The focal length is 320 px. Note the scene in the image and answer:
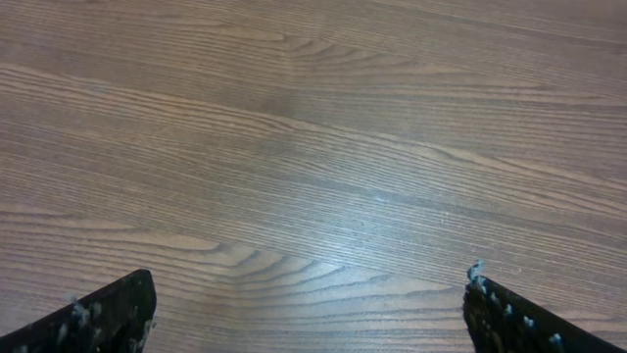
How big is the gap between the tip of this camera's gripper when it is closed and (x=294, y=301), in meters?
0.248

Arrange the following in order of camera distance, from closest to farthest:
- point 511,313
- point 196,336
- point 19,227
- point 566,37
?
1. point 511,313
2. point 196,336
3. point 19,227
4. point 566,37

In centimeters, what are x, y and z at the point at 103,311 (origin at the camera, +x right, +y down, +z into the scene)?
(-4.9, 3.1, 7.3)

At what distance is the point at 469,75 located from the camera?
42.8cm

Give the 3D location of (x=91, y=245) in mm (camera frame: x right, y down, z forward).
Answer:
(-232, 71, 328)

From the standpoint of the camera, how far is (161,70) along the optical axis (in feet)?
1.310

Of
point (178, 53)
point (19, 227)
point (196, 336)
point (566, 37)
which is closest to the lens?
point (196, 336)

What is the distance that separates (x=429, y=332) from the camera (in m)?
0.323

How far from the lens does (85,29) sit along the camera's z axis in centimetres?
41.2

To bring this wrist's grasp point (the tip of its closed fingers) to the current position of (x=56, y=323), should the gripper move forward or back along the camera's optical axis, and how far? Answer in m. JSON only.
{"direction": "back", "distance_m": 0.033}

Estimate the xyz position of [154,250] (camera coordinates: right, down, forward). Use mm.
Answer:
(-167, 76, 331)

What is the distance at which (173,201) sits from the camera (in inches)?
13.70

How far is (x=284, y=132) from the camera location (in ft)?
1.255

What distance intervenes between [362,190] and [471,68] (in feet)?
0.780

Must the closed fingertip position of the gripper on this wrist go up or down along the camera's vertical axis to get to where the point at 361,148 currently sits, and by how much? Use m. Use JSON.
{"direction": "up", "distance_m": 0.068}

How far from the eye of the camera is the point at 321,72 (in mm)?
414

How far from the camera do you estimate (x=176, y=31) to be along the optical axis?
419mm

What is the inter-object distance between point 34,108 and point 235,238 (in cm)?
28.8

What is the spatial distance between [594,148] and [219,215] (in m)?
0.472

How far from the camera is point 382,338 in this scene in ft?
1.046

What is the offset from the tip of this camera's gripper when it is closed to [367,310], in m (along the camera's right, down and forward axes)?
(0.056, 0.103, 0.231)

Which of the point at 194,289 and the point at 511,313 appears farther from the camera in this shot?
the point at 194,289

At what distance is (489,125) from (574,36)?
0.713 feet

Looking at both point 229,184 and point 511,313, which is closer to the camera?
point 511,313

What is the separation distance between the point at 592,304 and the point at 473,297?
373mm

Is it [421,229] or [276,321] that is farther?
[421,229]

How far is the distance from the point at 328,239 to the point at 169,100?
0.254m
